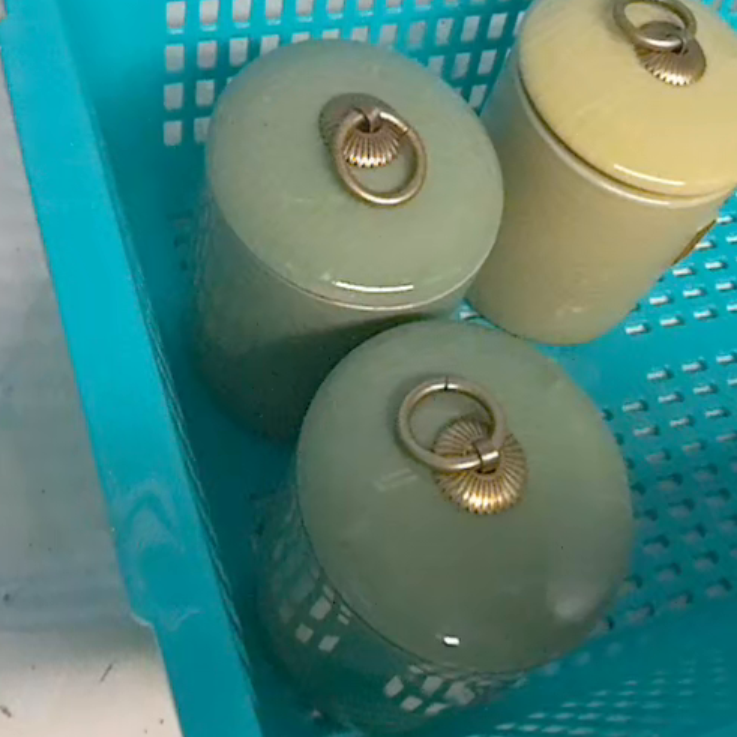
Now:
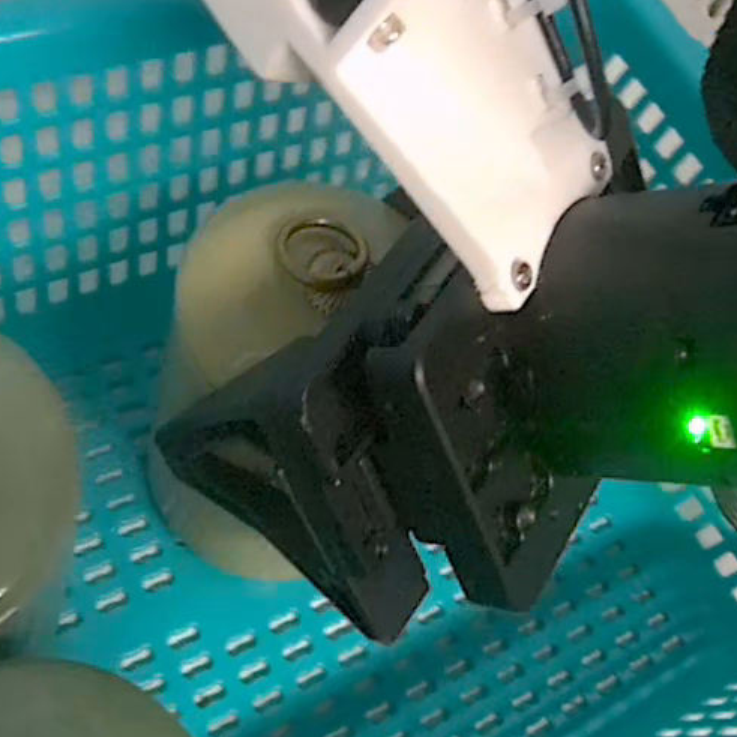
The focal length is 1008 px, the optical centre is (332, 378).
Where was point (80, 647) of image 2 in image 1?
hidden
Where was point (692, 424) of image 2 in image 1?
moved
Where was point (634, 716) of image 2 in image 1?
out of view
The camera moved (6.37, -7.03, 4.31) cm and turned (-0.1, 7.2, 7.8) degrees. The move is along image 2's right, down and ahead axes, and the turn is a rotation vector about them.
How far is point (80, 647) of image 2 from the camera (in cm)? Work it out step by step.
Same point in image 1: hidden, so can't triangulate
Depth by eye ≈ 29.9 cm
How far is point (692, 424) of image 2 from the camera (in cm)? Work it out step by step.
Same point in image 1: it moved, so can't triangulate
Depth by eye ≈ 16.9 cm
